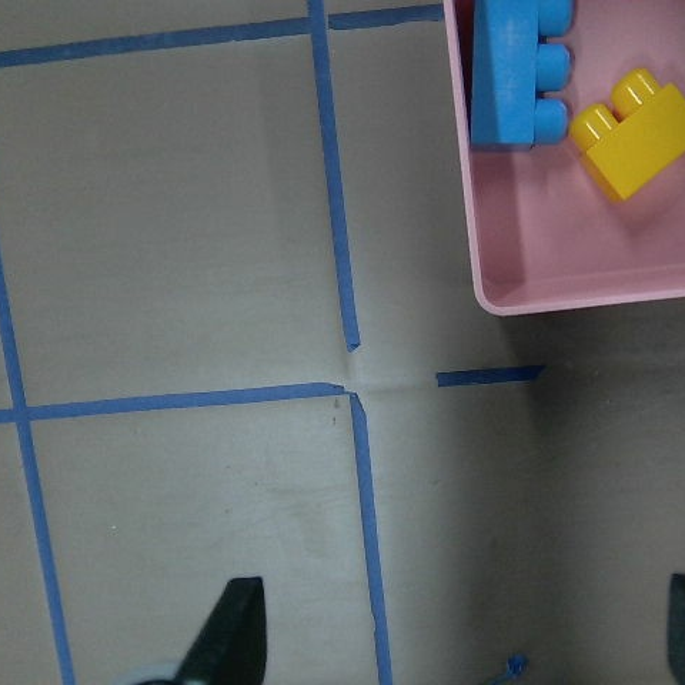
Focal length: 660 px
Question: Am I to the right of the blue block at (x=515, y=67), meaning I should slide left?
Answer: no

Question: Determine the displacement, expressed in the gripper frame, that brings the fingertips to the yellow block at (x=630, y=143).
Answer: It's 4.4 in right, 5.9 in up and 10.0 in forward in the gripper's frame.

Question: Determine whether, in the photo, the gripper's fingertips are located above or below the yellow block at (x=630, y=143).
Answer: The gripper's fingertips appear below the yellow block at (x=630, y=143) in the photo.

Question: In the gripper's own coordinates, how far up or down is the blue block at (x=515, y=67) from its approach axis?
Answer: For the arm to point straight at the blue block at (x=515, y=67), its up/down shift in the end effector's frame is 7.6 in up.

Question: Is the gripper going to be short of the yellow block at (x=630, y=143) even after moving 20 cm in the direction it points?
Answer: yes

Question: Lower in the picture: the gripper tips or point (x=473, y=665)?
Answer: In the picture, point (x=473, y=665) appears lower than the gripper tips.

